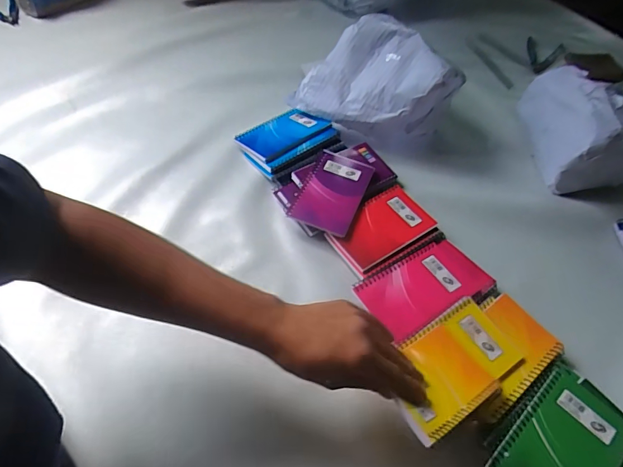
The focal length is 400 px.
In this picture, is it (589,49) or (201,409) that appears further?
(589,49)

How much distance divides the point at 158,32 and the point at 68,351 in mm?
654

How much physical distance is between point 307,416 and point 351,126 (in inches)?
16.33

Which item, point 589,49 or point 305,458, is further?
point 589,49

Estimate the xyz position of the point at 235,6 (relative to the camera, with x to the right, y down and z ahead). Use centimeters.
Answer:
(-16.0, -47.7, 85.0)

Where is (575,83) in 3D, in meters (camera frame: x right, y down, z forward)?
(0.365, -0.208, 0.559)

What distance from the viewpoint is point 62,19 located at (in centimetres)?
80.9

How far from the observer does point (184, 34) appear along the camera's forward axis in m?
0.807

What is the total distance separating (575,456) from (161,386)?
39.5 centimetres

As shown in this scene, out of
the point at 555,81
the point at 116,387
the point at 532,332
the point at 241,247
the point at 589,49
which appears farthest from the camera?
the point at 589,49

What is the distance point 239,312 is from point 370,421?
0.191 metres

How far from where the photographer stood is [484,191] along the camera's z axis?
0.584 meters

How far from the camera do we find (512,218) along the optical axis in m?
0.579

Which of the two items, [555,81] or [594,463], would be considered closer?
[594,463]

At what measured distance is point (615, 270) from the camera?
53.7 centimetres

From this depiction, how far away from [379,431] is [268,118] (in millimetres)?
474

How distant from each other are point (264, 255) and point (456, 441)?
0.292 meters

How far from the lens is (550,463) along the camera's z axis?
0.355m

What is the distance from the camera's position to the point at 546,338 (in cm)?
44.9

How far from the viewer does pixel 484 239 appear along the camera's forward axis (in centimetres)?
57.9

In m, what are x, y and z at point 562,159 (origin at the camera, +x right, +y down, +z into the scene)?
(0.348, -0.103, 0.560)

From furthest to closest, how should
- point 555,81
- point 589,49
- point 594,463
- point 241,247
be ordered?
point 589,49 > point 555,81 > point 241,247 > point 594,463

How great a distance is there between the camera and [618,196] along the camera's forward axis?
1.921 feet
